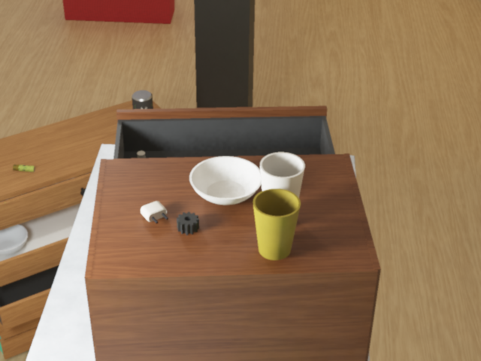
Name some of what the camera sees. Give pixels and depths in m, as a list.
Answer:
- gear [188, 222]: 1.383 m
- cup [276, 227]: 1.293 m

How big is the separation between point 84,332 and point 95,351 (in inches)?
10.32

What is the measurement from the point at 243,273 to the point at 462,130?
2726 mm

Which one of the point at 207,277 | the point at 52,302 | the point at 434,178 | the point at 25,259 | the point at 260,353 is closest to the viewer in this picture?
the point at 207,277

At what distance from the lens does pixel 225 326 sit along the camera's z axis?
4.525 ft

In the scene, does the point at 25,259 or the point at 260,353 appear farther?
the point at 25,259

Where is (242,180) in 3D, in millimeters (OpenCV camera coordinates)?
(3, -1, 1497)

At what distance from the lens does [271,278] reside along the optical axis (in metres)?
1.322

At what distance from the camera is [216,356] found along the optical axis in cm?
142.0

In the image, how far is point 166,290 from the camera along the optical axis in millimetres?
1326

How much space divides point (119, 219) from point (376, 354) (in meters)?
1.563

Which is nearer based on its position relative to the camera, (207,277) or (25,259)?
(207,277)

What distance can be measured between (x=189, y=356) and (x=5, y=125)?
8.699ft

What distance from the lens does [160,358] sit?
141.5 centimetres

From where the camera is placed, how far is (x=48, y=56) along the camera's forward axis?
14.277ft

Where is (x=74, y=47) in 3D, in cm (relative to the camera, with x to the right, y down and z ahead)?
(-85.5, -68.8, 443.3)

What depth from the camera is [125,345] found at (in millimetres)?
1393

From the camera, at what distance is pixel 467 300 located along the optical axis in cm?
296.4
